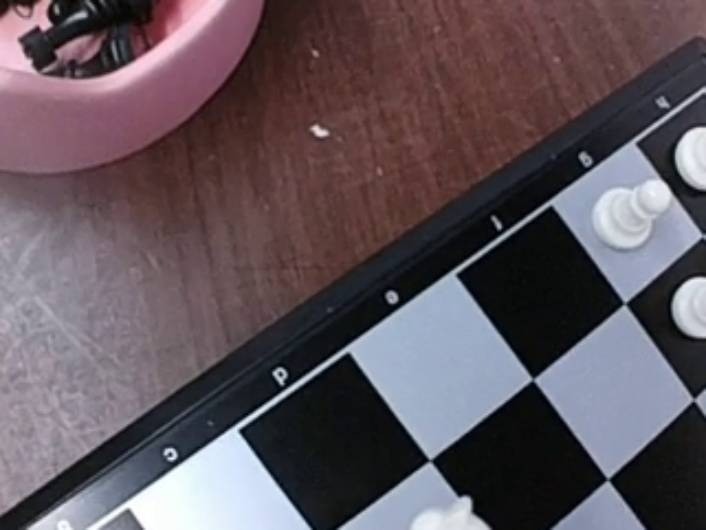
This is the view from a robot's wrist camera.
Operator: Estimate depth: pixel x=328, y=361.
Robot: 17.1 centimeters
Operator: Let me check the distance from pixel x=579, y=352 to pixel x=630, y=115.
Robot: 6.8 centimeters
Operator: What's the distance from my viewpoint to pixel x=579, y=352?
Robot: 17.5 centimeters
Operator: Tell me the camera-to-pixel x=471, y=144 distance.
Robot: 20.3 centimeters
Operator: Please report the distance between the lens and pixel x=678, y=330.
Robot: 17.8 centimeters
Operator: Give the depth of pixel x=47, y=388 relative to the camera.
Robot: 18.0 centimeters
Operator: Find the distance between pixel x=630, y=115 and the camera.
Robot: 19.1 centimeters
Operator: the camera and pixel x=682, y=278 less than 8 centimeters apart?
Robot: no
